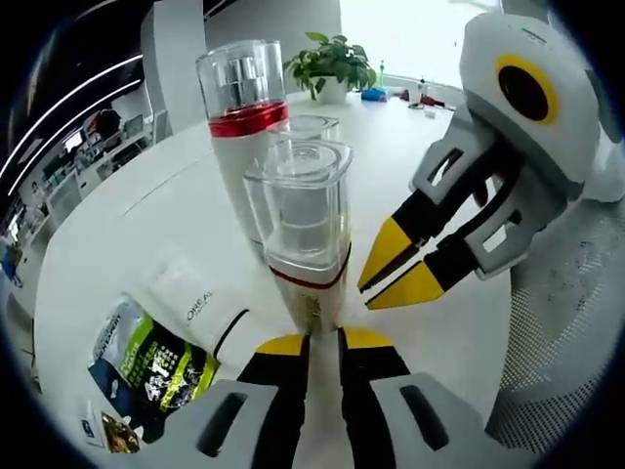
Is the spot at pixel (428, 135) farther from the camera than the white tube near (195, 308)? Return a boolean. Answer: true
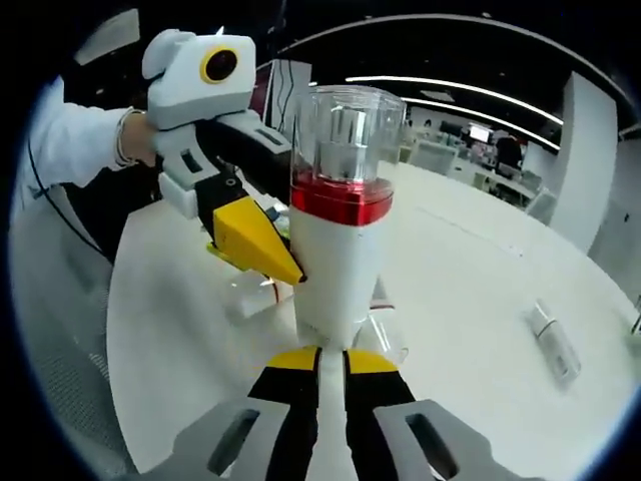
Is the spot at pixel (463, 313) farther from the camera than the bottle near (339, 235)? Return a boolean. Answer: true
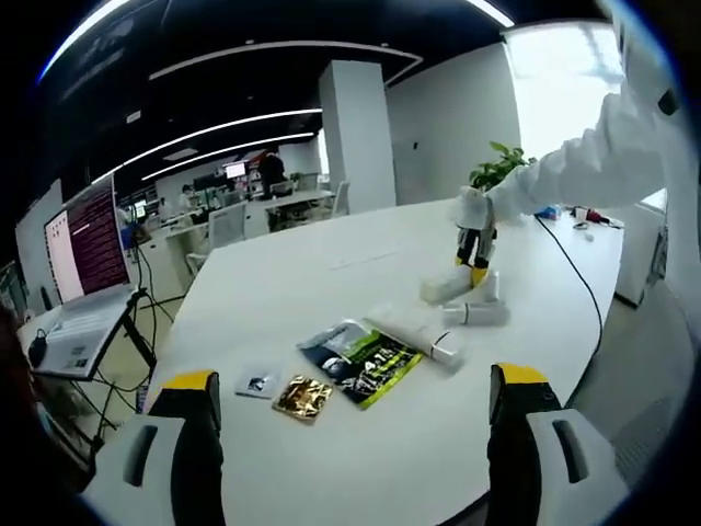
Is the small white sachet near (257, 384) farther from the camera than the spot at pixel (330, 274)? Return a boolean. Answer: false
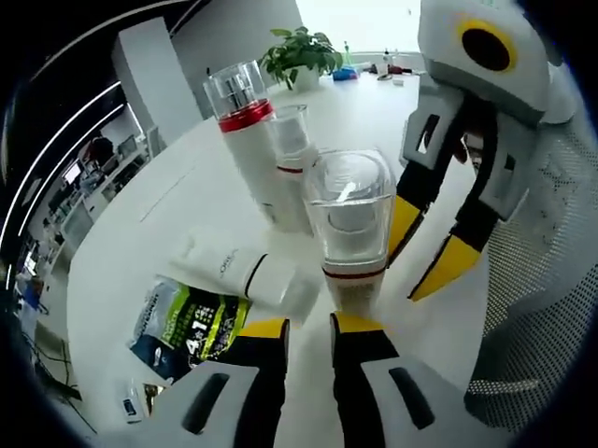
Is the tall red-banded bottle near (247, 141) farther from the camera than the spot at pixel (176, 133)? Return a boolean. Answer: false
